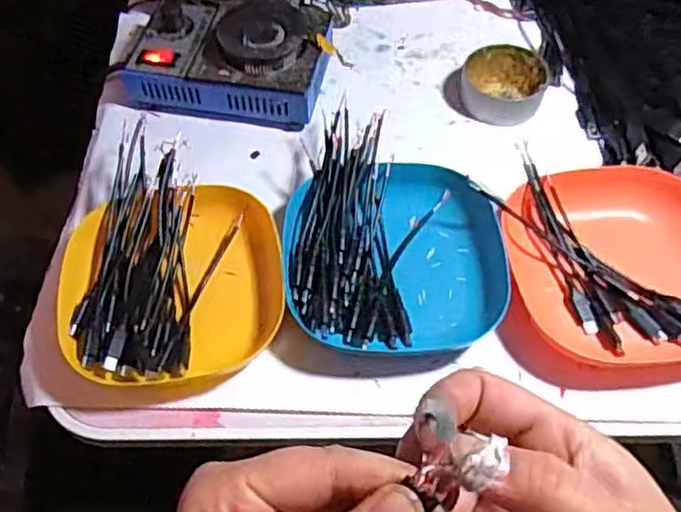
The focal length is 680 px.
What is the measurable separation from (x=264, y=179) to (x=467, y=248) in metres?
0.156

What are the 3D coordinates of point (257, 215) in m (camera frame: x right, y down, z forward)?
(-0.056, -0.027, 0.458)

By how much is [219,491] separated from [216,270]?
0.243m

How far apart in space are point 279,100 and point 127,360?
22.4 centimetres

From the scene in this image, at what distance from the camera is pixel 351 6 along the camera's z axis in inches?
23.98

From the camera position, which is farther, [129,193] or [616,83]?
[616,83]

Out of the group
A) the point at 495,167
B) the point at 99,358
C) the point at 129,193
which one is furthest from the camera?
the point at 495,167

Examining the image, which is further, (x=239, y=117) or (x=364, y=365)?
(x=239, y=117)

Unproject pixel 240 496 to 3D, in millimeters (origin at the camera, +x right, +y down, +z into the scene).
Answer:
(-33, 78, 225)

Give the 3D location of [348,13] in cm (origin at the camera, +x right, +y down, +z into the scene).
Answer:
(0.7, -21.8, 60.5)

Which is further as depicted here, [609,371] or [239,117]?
[239,117]

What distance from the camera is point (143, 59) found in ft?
1.702

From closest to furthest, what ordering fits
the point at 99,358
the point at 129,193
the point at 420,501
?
the point at 420,501 < the point at 99,358 < the point at 129,193

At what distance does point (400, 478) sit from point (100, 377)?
0.807ft

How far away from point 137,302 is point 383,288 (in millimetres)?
158

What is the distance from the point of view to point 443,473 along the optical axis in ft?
0.719

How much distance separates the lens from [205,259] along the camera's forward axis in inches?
18.00

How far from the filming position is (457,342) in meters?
0.425

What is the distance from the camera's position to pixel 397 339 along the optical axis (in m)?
0.427

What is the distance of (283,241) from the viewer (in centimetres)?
44.2

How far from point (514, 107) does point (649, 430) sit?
9.97 inches

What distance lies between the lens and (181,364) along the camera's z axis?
0.412m

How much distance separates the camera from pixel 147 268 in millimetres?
443
